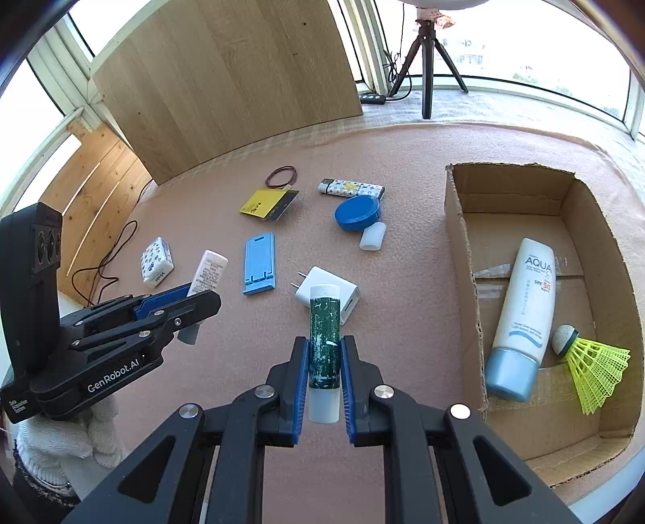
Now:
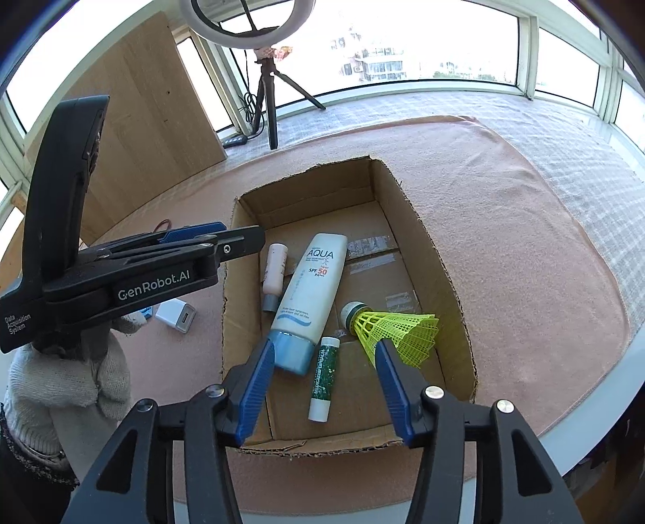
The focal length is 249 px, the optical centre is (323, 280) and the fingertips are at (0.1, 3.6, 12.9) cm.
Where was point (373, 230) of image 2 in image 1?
[562, 249]
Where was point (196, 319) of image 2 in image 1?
[361, 308]
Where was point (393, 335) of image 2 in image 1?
[617, 367]
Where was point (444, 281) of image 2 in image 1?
[636, 325]
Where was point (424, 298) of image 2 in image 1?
[605, 333]
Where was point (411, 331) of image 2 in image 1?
[625, 365]
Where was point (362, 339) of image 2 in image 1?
[579, 366]
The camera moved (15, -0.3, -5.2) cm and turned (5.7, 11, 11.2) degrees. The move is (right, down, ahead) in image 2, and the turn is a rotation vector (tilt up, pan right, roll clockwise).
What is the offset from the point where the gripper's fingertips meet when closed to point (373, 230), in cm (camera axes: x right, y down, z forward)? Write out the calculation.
Match in image 1: (562, 249)
Lens distortion: too large to triangulate
Depth by eye ≈ 26.7 cm
Right of the camera = (x - centre x) * depth / focal length = (373 - 323) * 26.7 / 249 = 5.4 cm
Down from the camera = (y - centre y) * depth / focal length = (230 - 280) * 26.7 / 249 = -5.4 cm
From the fingertips = (right, down, depth) - fingertips = (5.4, -5.4, 26.7) - (0.1, 3.6, 12.9) = (5.3, -9.0, 13.8) cm
If I closed now, would that point be between the fingertips? no
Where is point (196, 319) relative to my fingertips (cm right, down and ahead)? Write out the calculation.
Match in image 1: (361, 308)
Lens distortion: too large to triangulate
Depth by eye ≈ 27.0 cm
Right of the camera ≈ -15.3 cm
Down from the camera ≈ 4.7 cm
From the fingertips = (right, down, depth) - fingertips = (-15.3, 4.7, 27.0) - (0.1, 3.6, 12.9) = (-15.4, 1.1, 14.1) cm
If I closed now, would that point be between the fingertips? no
